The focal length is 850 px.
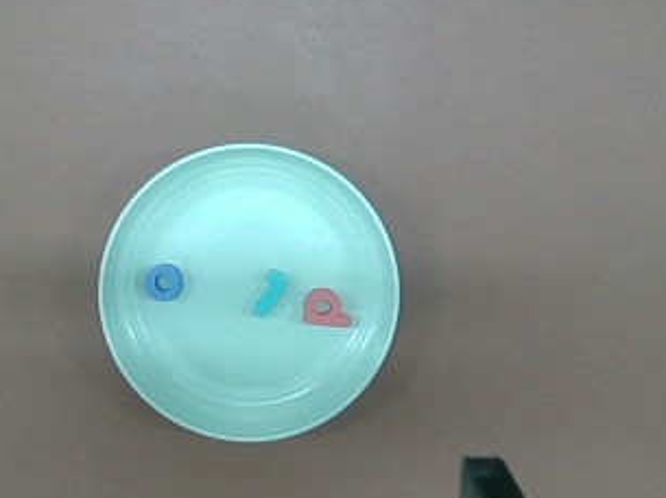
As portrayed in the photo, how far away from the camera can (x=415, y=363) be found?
0.600m

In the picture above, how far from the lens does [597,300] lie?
60.2 cm

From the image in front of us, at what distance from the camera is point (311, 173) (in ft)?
1.831

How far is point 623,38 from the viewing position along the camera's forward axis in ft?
1.889

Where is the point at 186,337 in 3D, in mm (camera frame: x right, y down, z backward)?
(-100, 59, -580)

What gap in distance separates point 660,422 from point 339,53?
338mm

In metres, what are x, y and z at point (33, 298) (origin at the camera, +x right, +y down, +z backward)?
(-0.206, 0.034, -0.574)

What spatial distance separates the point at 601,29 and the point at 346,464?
345 millimetres

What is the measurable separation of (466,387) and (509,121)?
185 millimetres

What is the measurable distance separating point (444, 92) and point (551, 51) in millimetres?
78

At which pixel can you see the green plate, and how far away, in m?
[247, 291], 0.579 m

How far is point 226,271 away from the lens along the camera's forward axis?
0.577 meters

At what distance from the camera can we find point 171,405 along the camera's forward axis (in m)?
0.570

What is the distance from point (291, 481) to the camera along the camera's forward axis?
1.987 feet

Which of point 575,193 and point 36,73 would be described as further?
point 575,193

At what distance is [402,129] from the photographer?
575mm

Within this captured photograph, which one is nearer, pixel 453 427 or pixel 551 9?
pixel 551 9
